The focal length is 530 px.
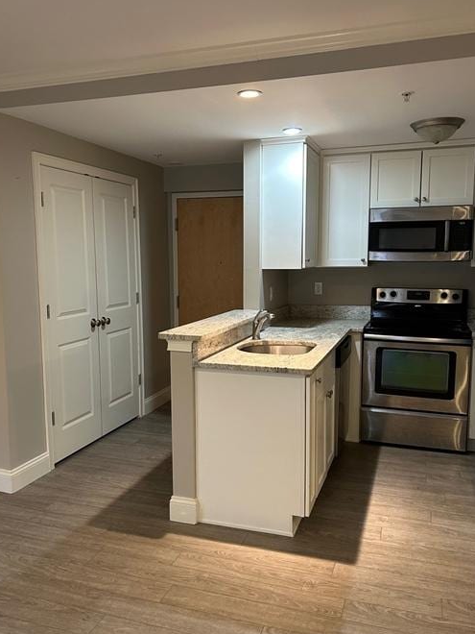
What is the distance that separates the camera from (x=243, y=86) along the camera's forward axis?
8.56 feet

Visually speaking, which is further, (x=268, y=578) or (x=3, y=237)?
(x=3, y=237)

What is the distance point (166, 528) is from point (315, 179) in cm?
269

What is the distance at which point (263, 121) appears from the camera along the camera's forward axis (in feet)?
10.8

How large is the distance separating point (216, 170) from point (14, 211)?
215cm

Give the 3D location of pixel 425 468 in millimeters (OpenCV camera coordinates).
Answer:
(1279, 1029, 3632)

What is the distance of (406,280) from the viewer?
4.43 m

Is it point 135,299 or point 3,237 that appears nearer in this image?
point 3,237

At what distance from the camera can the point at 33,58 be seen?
2.66 metres

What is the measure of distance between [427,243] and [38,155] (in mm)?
2791

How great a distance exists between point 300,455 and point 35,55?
2.38m

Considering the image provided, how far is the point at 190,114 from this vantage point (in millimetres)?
3092

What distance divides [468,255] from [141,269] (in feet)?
8.73

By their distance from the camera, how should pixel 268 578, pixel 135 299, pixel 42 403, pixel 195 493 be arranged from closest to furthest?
pixel 268 578, pixel 195 493, pixel 42 403, pixel 135 299

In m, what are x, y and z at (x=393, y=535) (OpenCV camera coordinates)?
(0.81, 1.13, 2.77)

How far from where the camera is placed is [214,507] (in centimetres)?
288

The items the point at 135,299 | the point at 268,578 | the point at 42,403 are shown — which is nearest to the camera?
the point at 268,578

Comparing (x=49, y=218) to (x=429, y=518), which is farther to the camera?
(x=49, y=218)

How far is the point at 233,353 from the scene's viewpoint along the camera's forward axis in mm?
3048

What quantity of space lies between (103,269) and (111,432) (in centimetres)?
134

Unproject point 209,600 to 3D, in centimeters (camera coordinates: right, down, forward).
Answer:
(-12, 120, 225)

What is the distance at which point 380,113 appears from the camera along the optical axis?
311 centimetres

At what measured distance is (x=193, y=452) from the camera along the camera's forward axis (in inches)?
113
